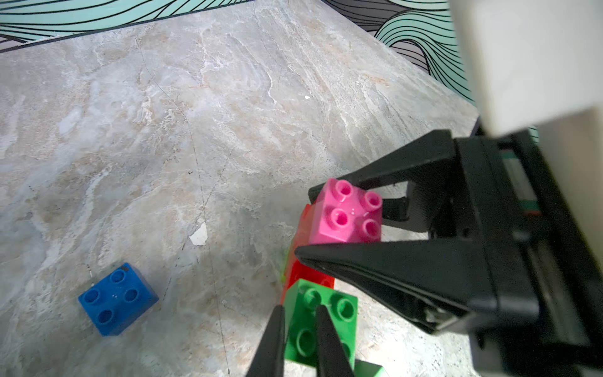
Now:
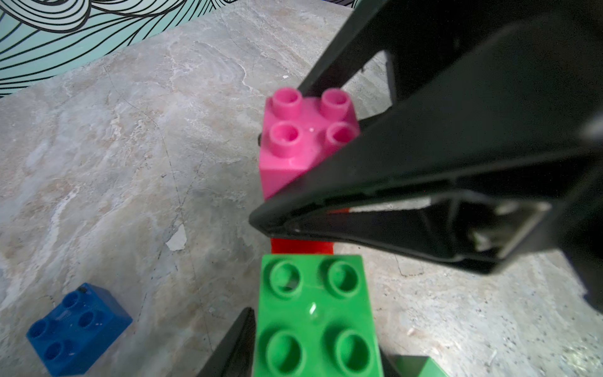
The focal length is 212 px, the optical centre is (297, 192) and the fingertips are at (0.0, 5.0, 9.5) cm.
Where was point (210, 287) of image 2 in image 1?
[224, 283]
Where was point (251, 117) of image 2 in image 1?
[272, 132]
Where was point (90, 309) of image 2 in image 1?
[134, 287]
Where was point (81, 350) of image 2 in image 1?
[124, 319]
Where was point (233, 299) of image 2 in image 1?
[242, 296]
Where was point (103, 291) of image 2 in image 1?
[137, 271]
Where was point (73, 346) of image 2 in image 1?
[119, 314]
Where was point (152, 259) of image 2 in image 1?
[176, 249]
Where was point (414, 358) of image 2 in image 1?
[371, 365]
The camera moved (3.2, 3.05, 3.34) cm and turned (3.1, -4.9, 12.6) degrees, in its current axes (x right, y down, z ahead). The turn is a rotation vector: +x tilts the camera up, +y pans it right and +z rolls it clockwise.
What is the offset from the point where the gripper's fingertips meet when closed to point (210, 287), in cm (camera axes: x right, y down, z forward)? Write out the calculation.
In image 1: (224, 283)
Lens distortion: small
Corrected for the turn = (224, 283) rotated by (-3.1, 4.9, -12.6) degrees = (265, 307)
Shift in x = 265 - 210 = 55 px
Pixels from centre = 265 - 297 = -32 px
Depth = (focal length * move right - pixels from centre * move ahead) / shift = (212 * 3.2 - (-32) * 3.34) / 55 = (678.4 - (-106.88)) / 55 = 785.28 / 55 = 14.3 cm
Right of the camera ≈ -5.9 cm
Down from the camera ≈ 6.0 cm
Offset = (right, down, depth) - fingertips = (-5.9, 6.0, 14.3) - (0.0, 5.0, 9.5) = (-5.9, 1.0, 4.8) cm
Between the fingers? no
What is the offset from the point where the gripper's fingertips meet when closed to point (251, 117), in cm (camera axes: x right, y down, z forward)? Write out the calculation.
In image 1: (272, 132)
Lens distortion: small
Corrected for the turn = (272, 132) rotated by (-3.1, 4.9, -12.6) degrees = (279, 149)
Shift in y = 149 - 117 = 32 px
Pixels from centre = 149 - 192 = -43 px
Depth = (focal length * move down - pixels from centre * move ahead) / shift = (212 * 3.05 - (-43) * 3.34) / 32 = (646.6 - (-143.62)) / 32 = 790.22 / 32 = 24.7 cm
Right of the camera ≈ -5.4 cm
Down from the camera ≈ -8.2 cm
Offset = (right, down, depth) - fingertips = (-5.4, -8.2, 24.7) - (0.0, 5.0, 9.5) = (-5.4, -13.2, 15.2) cm
Between the fingers? no
